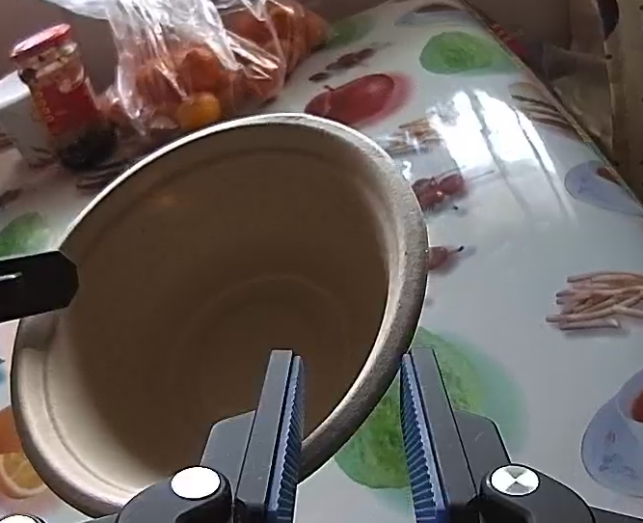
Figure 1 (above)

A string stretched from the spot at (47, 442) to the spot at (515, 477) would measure 12 cm.
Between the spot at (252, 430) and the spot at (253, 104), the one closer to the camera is the spot at (252, 430).
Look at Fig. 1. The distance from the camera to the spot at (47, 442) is 15 cm.
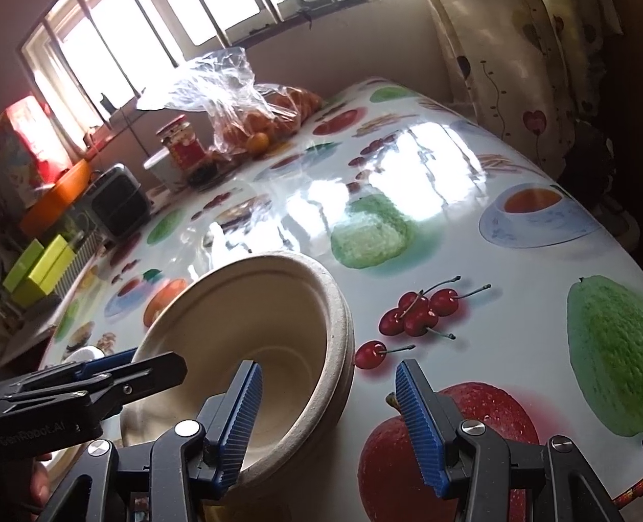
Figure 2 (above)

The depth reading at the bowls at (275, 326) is 18 cm.
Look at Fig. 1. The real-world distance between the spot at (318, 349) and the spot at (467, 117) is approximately 29 cm.
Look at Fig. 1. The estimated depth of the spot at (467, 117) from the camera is 42 cm.
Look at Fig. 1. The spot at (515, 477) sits 8 cm from the camera.
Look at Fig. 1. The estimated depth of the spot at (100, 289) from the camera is 19 cm.
